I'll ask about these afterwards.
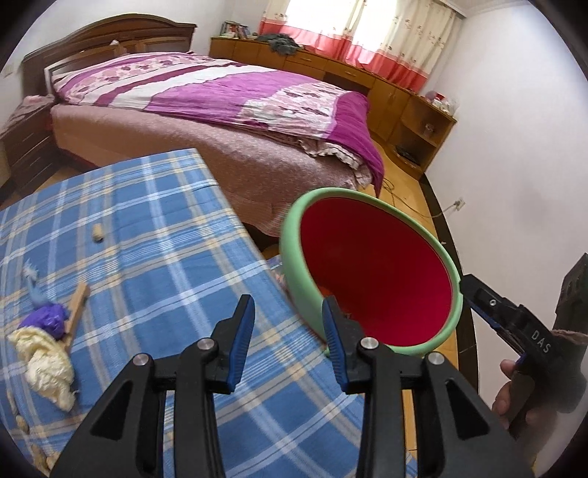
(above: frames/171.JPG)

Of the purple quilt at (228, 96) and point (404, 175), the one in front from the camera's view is the purple quilt at (228, 96).
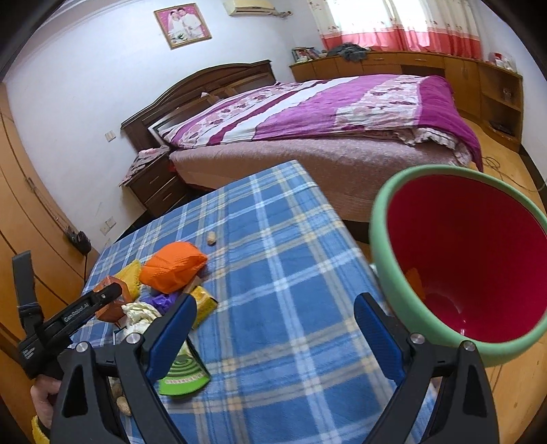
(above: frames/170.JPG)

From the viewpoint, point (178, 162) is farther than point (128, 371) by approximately 1397mm.
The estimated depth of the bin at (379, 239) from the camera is 162mm.
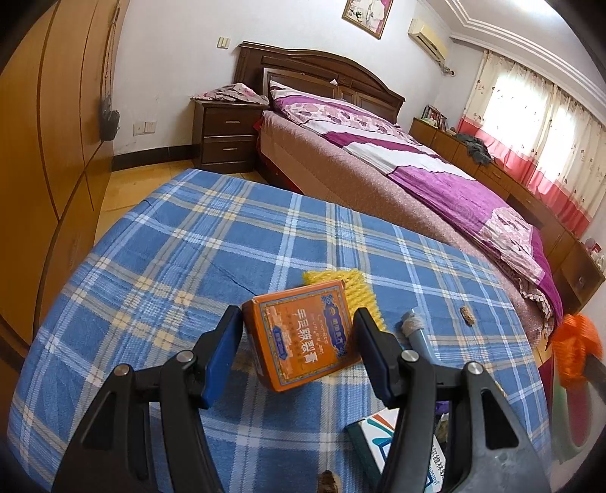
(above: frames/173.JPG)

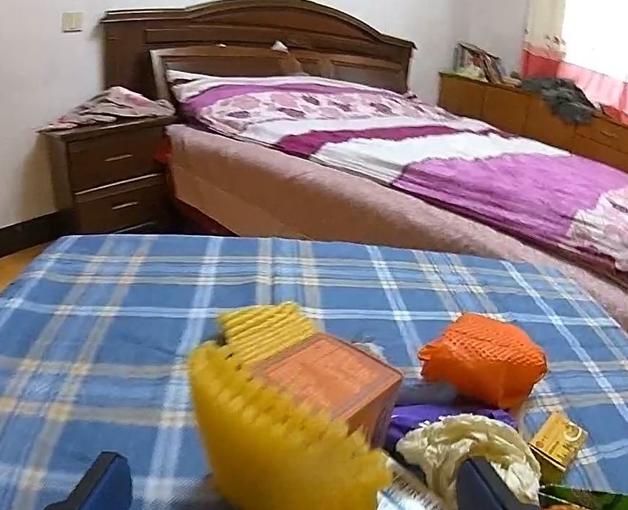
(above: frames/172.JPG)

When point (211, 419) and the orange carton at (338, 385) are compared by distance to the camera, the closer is point (211, 419).
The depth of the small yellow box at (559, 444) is 195mm.
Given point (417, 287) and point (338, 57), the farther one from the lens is point (338, 57).
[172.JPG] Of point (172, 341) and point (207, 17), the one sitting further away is point (207, 17).
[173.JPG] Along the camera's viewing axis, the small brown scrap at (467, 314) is 217mm out.
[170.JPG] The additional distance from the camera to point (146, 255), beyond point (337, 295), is 160mm.
